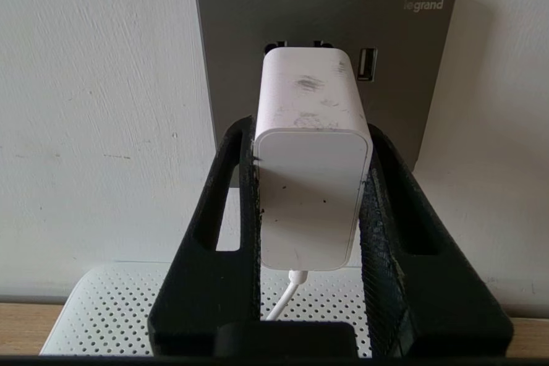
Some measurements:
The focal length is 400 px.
- Need the adapter at (312, 168)'s length. I need it in metres. Answer in JSON.
- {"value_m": 0.071}
- narrower than 0.013 metres, the adapter at (312, 168)? Answer in JSON.
- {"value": false}
- For my depth test, please say which of the router at (121, 311) and the wall socket at (325, 20) is the farther object. Answer in JSON.
- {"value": "router"}
